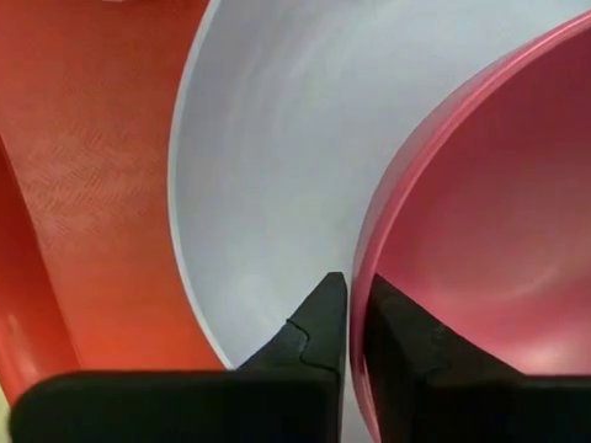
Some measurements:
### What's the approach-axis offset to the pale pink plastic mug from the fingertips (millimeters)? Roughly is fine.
35 mm.

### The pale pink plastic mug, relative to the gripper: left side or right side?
Right.

